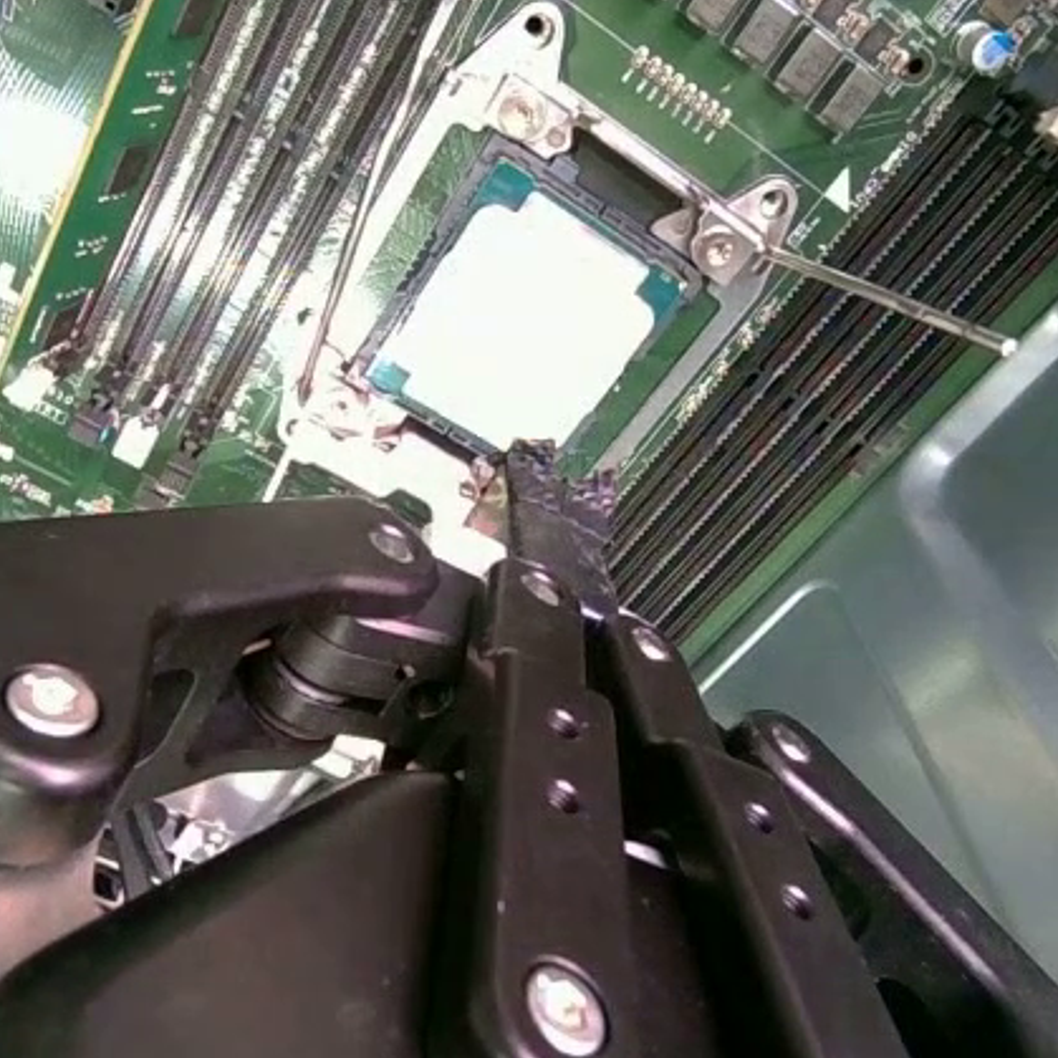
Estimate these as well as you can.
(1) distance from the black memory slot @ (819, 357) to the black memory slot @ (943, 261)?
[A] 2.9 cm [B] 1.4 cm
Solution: A
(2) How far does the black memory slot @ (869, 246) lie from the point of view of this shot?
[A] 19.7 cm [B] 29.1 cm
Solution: A
